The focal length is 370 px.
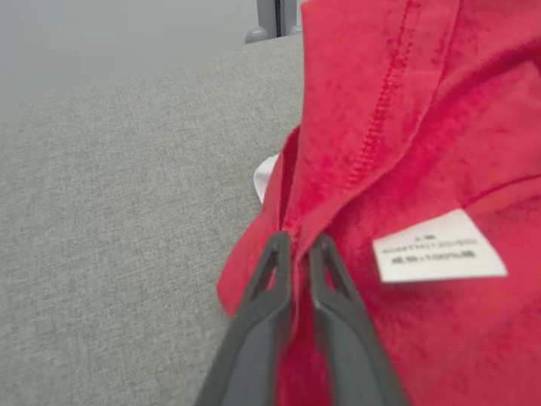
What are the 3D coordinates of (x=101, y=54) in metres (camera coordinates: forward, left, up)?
(0.584, 0.251, 0.223)

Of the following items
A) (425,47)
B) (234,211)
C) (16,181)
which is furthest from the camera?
(16,181)

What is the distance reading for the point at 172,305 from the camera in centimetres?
15.0

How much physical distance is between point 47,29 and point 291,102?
1.550 feet

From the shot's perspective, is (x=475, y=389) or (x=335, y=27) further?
(x=335, y=27)

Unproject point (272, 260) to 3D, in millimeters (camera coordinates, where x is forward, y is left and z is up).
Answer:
(94, -1, -14)

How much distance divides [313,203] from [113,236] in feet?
0.350

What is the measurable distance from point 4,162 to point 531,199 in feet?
0.871

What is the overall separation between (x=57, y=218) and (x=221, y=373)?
15.9 cm

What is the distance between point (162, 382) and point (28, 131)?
7.86 inches

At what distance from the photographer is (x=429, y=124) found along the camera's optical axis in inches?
4.48

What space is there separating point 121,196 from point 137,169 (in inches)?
0.79

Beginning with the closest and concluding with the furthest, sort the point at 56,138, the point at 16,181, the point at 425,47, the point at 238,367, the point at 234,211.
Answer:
the point at 238,367, the point at 425,47, the point at 234,211, the point at 16,181, the point at 56,138

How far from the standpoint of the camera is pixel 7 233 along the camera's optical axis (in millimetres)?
186

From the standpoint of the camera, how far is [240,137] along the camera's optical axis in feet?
0.714

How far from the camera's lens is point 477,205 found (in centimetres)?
9.9

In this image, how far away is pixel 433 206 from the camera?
100 millimetres

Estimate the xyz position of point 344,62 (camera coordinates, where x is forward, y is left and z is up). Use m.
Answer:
(0.124, -0.026, 0.048)

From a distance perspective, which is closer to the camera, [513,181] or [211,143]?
[513,181]

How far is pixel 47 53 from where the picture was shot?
22.12 inches

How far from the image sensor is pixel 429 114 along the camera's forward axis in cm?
11.4

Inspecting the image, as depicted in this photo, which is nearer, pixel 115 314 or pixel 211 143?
pixel 115 314

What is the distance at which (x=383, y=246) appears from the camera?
9.3 cm
